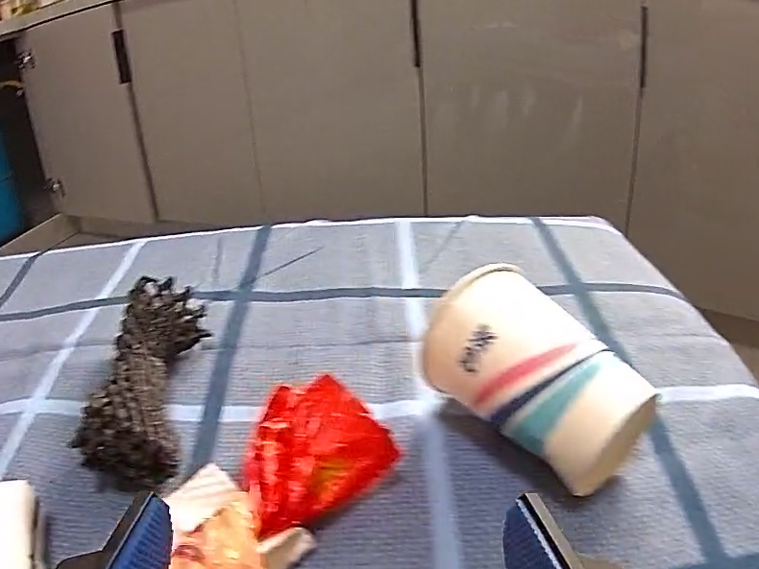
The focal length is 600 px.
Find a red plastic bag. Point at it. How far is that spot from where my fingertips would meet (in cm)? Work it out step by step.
Where the fingertips would meet: at (339, 516), depth ≈ 12.9 cm
Red plastic bag: at (319, 448), depth ≈ 21.8 cm
Ahead = object depth - fingertip depth = 21.8 - 12.9 = 8.9 cm
Right of the fingertips ≈ -0.7 cm
Down from the fingertips ≈ -0.1 cm
Distance = sqrt(ahead^2 + right^2 + down^2) = sqrt(8.9^2 + (-0.7)^2 + (-0.1)^2) = 8.9 cm
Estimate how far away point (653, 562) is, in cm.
19.1
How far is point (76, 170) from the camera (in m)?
1.690
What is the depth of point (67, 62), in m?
1.454
